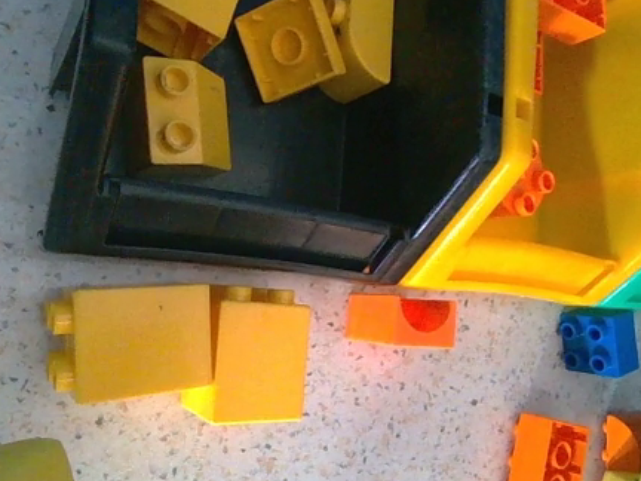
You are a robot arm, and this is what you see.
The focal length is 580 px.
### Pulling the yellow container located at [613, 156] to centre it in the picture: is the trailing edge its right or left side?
Right

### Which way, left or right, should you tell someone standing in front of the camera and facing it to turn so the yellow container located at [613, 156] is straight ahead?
Left

